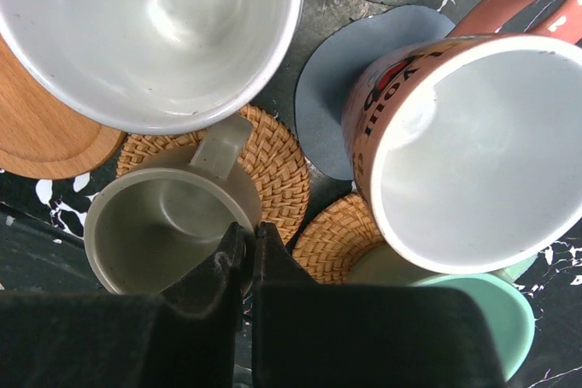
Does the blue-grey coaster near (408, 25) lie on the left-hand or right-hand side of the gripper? right
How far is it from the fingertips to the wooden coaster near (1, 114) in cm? 13.1
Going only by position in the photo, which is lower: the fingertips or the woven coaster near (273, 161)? the fingertips
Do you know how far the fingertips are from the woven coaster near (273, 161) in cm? 4.9
